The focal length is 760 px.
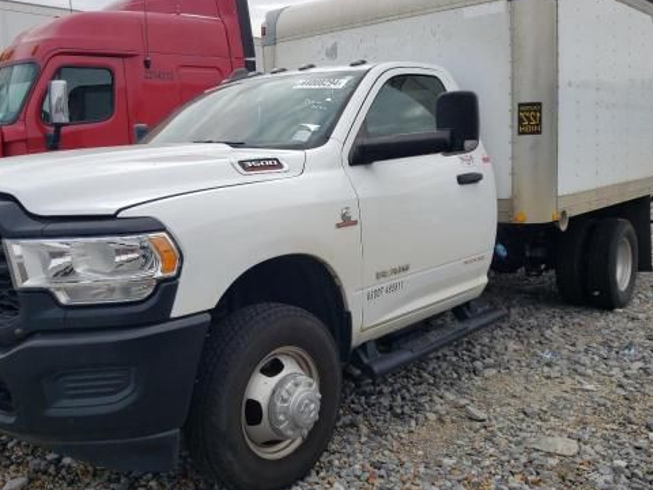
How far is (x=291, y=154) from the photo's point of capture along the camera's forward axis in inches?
141

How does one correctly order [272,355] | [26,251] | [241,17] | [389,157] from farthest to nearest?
1. [241,17]
2. [389,157]
3. [272,355]
4. [26,251]

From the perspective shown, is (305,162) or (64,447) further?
(305,162)

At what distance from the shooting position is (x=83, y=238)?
2696 millimetres

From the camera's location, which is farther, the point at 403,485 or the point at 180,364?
the point at 403,485

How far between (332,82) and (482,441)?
2.10 metres

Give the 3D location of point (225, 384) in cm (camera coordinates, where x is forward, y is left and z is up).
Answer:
(301, 40, -56)

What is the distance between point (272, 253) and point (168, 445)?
891 millimetres

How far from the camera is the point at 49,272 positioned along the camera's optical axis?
2.68 metres

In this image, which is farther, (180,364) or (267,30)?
(267,30)

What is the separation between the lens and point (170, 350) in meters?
2.78

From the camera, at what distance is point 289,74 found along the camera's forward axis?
462 cm

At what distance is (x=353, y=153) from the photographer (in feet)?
12.5

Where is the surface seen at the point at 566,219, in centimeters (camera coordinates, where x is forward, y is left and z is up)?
(564, -175, 18)

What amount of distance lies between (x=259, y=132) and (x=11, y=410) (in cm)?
194

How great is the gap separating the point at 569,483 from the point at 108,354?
2.15 metres

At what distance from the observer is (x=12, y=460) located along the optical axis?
372cm

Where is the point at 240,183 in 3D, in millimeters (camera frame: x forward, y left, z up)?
(3204, 366, 262)

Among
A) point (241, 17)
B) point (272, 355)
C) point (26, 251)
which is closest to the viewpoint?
point (26, 251)

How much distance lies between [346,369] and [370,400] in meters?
0.35

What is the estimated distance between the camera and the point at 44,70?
23.8 feet

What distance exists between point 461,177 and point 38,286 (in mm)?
2708

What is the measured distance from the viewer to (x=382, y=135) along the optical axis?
426 cm
